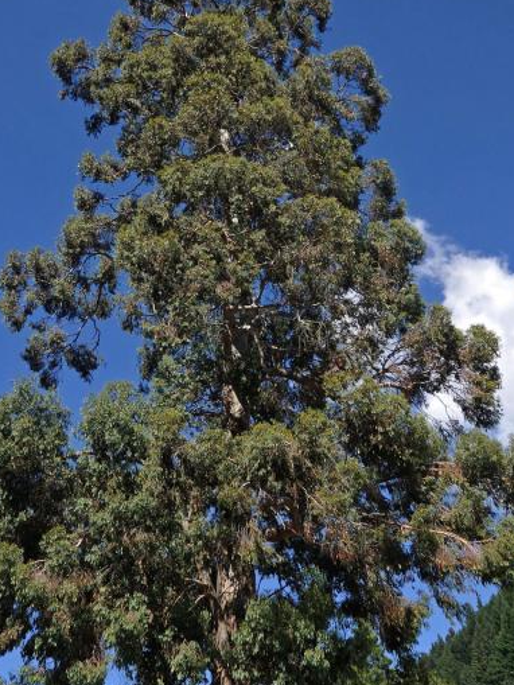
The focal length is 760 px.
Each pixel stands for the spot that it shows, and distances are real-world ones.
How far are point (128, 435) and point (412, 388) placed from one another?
16.9ft

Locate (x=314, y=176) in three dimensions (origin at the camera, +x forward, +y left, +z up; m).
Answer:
(12.91, -0.98, 2.84)

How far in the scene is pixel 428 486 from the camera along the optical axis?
34.5ft

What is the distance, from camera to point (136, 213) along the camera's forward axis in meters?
12.9

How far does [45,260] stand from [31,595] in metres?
7.45

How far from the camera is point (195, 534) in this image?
913 cm

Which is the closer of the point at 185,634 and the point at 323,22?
the point at 185,634

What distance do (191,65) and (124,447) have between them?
8.48 meters

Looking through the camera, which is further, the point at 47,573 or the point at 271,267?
the point at 271,267

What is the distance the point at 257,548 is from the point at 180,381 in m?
2.88

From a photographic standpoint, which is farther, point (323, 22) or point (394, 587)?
point (323, 22)

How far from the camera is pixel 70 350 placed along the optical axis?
1511cm

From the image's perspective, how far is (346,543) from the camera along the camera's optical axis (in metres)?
9.43

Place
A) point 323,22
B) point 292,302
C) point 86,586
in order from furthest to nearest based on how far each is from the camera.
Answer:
point 323,22
point 292,302
point 86,586

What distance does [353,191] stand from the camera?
1385 cm

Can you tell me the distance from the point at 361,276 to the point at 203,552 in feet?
17.1

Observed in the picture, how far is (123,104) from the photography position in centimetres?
1520

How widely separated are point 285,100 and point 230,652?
30.1 feet

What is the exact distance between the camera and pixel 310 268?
11.7m

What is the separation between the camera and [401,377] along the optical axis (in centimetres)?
1245

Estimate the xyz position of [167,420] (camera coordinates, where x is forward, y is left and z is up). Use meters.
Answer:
(9.44, 1.12, -0.97)

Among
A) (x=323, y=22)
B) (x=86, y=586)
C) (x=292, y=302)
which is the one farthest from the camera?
(x=323, y=22)

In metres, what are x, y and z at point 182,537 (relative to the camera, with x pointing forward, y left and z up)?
(9.21, 0.91, -2.37)
